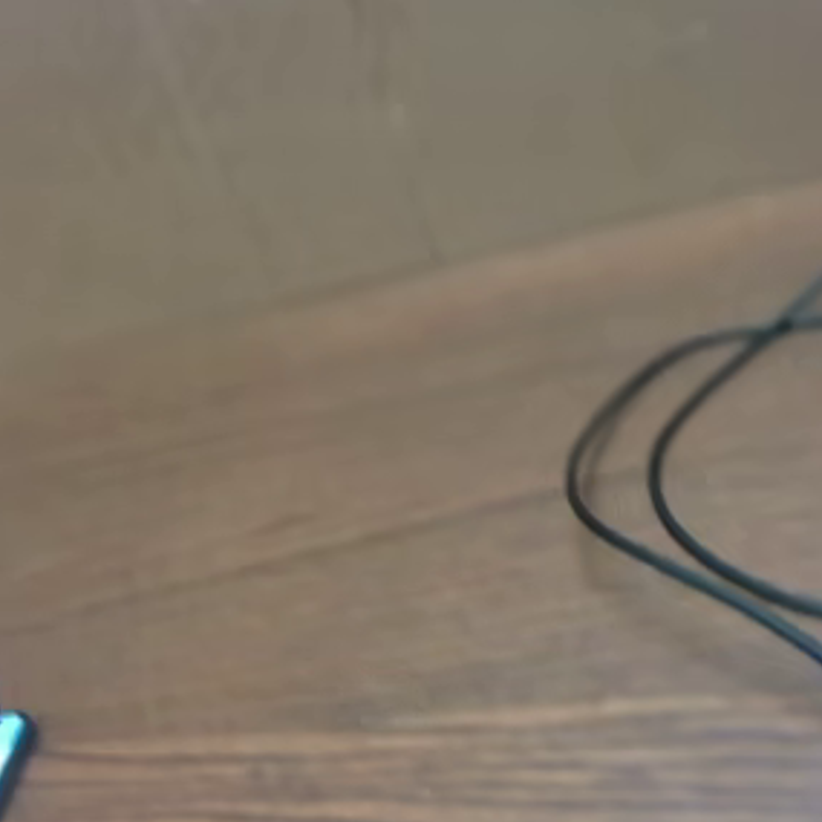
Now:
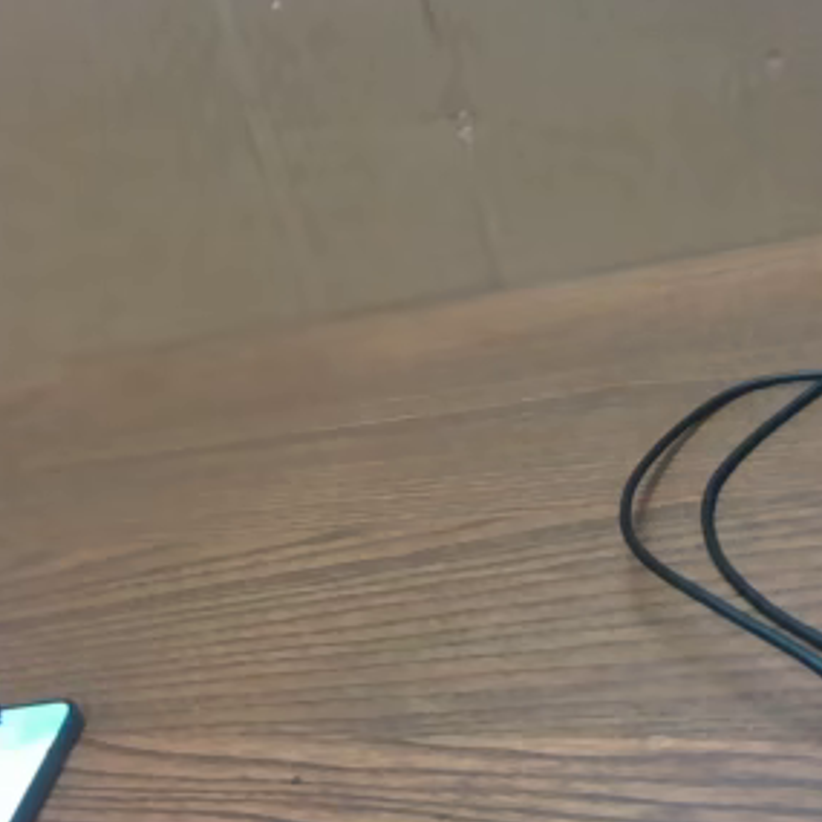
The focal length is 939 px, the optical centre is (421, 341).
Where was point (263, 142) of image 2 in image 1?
[192, 133]
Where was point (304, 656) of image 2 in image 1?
[259, 649]
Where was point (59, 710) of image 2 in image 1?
[13, 724]
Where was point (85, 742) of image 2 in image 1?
[41, 754]
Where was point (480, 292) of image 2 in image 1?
[422, 271]
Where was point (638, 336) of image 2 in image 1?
[580, 304]
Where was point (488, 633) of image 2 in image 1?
[442, 611]
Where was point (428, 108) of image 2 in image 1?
[356, 88]
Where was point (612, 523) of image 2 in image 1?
[560, 492]
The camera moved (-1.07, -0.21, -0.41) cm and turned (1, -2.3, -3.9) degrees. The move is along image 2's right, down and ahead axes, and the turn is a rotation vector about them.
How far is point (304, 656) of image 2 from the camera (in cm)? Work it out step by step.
In image 1: (259, 649)
Lens distortion: small
Without the rotation = (259, 649) rotated by (-1, 2.3, 3.9) degrees = (276, 655)
Shift in x = 276 − 304 = -28 px
Pixels from centre = 276 − 421 = -145 px
Depth = (focal length × move right − pixels from centre × move ahead) ÷ shift = (939 × (-1.07) − (-145) × (-0.41)) ÷ (-28) = (-1004.73 − 59.45) ÷ (-28) = -1064.18 ÷ (-28) = 38.0 cm
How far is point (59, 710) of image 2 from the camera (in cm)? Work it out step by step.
In image 1: (13, 724)
Lens distortion: small
Without the rotation = (13, 724) rotated by (-1, 2.3, 3.9) degrees = (29, 709)
Shift in x = 29 − 59 = -30 px
Pixels from centre = 29 − 421 = -392 px
Depth = (focal length × move right − pixels from centre × move ahead) ÷ shift = (939 × (-1.07) − (-392) × (-0.41)) ÷ (-30) = (-1004.73 − 160.72) ÷ (-30) = -1165.45 ÷ (-30) = 38.8 cm
